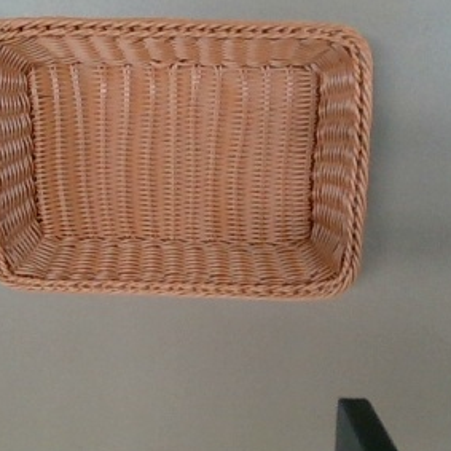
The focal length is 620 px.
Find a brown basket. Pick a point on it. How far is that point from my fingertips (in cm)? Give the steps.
Where the fingertips would meet: at (155, 431), depth ≈ 16.4 cm
Brown basket: at (163, 155), depth ≈ 60.1 cm
Ahead = object depth - fingertip depth = 60.1 - 16.4 = 43.7 cm
Right of the fingertips ≈ -2.0 cm
Down from the fingertips ≈ -10.4 cm
Total distance = √(ahead² + right² + down²) = √(43.7² + (-2.0)² + (-10.4)²) = 45.0 cm
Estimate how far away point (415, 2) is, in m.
0.57
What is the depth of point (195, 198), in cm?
61.1
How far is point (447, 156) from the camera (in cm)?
59.9
